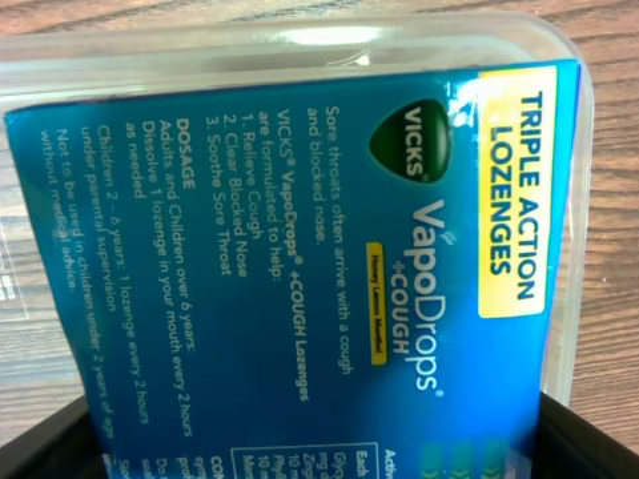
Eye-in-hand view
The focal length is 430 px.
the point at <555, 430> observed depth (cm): 6.9
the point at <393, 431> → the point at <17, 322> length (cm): 18.5
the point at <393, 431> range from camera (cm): 6.7
